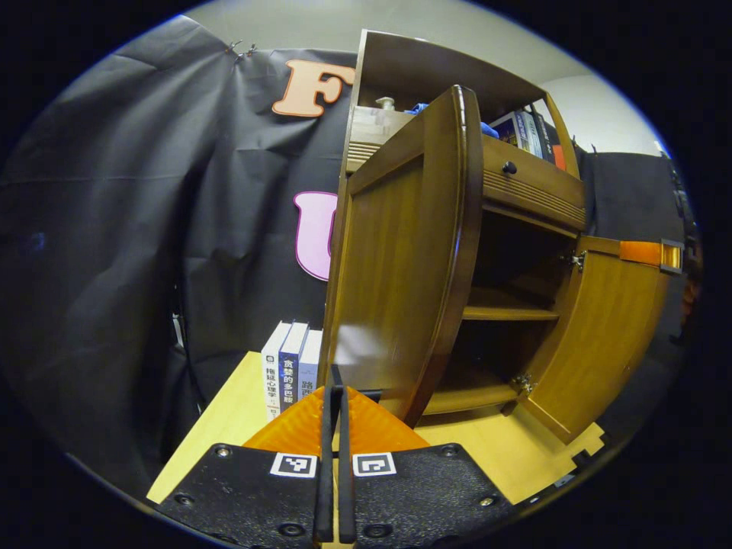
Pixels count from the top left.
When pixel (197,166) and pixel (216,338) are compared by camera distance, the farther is pixel (216,338).
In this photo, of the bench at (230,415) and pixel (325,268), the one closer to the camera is the bench at (230,415).
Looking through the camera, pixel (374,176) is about 0.228 meters away.
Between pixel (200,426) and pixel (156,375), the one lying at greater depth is pixel (156,375).
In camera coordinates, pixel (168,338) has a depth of 0.493 meters.
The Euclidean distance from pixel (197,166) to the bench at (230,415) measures 0.700 meters.
